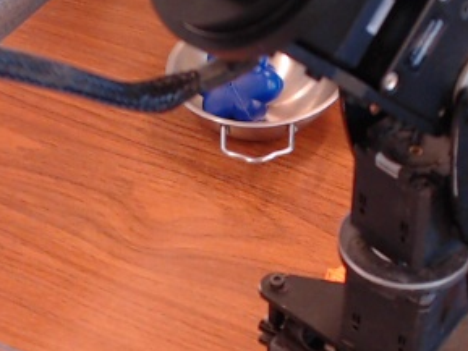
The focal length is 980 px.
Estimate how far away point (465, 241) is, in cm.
26.7
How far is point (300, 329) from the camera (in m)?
0.34
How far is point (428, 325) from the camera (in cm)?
29.0
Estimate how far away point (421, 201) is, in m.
0.26
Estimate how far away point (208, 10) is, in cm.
17.1
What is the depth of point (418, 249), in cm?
26.8
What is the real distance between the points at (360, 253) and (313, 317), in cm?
5.0
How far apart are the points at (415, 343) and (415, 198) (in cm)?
5.5
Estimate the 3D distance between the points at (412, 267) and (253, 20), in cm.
11.8
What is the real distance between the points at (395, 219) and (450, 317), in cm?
5.5
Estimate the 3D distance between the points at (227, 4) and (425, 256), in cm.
12.2
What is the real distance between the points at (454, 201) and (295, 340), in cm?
10.3
